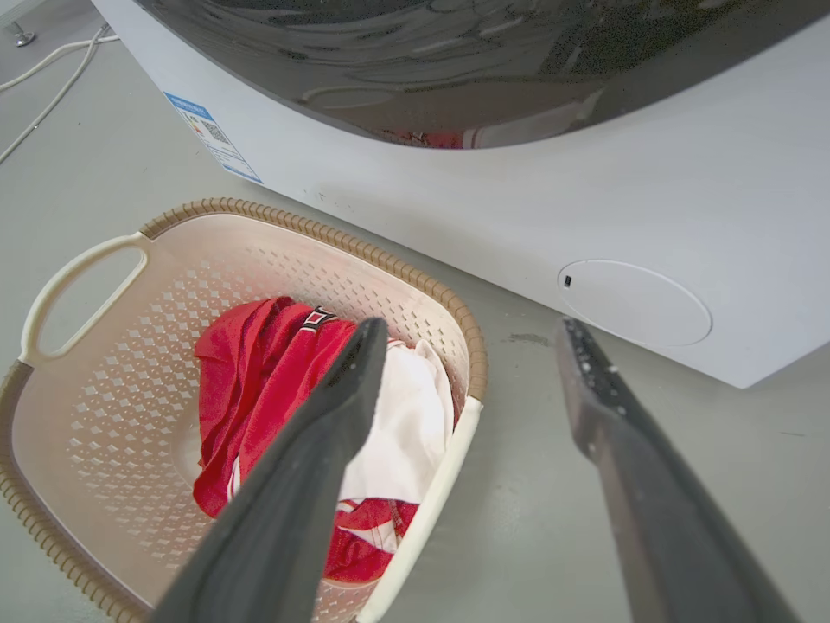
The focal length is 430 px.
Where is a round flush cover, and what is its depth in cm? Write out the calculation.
Pixel: (624, 297)
Edge pixels: (559, 277), (710, 329)
Size in pixels = √((710 − 559)² + (329 − 277)²) = 160 px
Actual size ≈ 11.9 cm
Depth = focal length × actual size ÷ size in pixels = 430 × 11.9 ÷ 160 = 32.0 cm
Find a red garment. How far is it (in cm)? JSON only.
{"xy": [271, 344], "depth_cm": 36.8}
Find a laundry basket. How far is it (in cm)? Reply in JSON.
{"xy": [94, 425], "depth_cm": 32.6}
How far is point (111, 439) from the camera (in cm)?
33.6
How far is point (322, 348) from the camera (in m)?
0.342
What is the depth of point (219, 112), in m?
0.408
